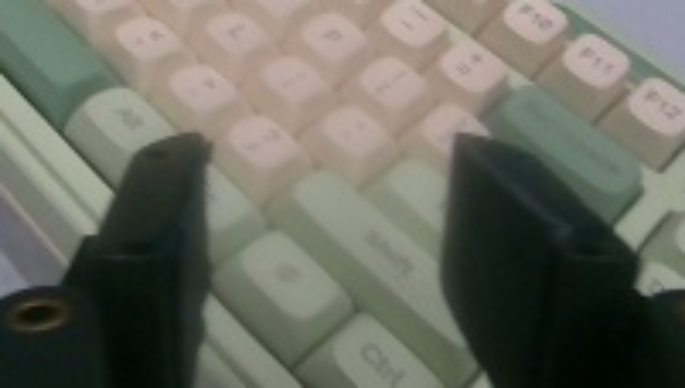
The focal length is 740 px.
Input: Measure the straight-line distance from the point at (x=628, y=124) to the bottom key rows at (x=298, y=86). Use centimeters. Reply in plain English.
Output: The direct distance between the point at (x=628, y=124) and the bottom key rows at (x=298, y=86) works out to 8.1 cm.
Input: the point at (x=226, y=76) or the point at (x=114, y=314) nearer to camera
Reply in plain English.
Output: Of the point at (x=226, y=76) and the point at (x=114, y=314), nearest the camera position is the point at (x=114, y=314).
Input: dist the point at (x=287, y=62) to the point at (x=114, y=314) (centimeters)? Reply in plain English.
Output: Between the point at (x=287, y=62) and the point at (x=114, y=314), the distance is 10.7 cm.
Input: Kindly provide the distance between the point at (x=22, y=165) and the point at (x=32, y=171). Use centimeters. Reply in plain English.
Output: From the point at (x=22, y=165) to the point at (x=32, y=171) it is 0.3 cm.
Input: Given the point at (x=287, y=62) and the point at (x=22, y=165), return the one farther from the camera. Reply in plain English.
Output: Of the point at (x=287, y=62) and the point at (x=22, y=165), the one with the larger depth is the point at (x=287, y=62).
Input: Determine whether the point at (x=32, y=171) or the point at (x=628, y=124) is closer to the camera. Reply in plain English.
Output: Of the point at (x=32, y=171) and the point at (x=628, y=124), the shallower in depth is the point at (x=32, y=171).
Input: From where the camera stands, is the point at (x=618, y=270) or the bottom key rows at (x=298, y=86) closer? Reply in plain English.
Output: When the point at (x=618, y=270) and the bottom key rows at (x=298, y=86) are compared by distance to the camera, the closer is the point at (x=618, y=270).
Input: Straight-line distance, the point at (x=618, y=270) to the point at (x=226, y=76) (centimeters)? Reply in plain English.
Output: The Euclidean distance from the point at (x=618, y=270) to the point at (x=226, y=76) measures 11.4 cm.
